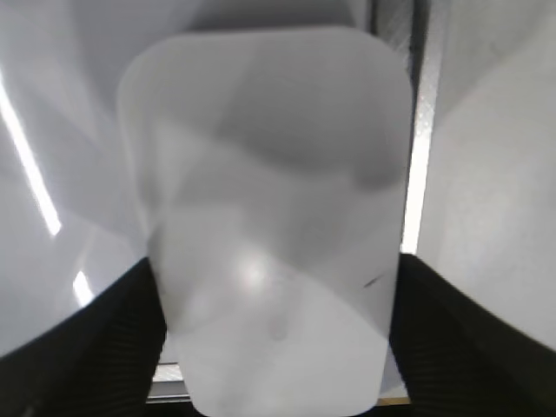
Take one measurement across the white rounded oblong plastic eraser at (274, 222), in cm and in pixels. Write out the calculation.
Actual span ≈ 6.0 cm
Opposite edges: (143, 224), (401, 221)
Apparent span = √((401 − 143)² + (224 − 221)²) = 258 px
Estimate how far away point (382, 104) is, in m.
0.09
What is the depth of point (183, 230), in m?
0.10
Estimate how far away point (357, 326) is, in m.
0.12
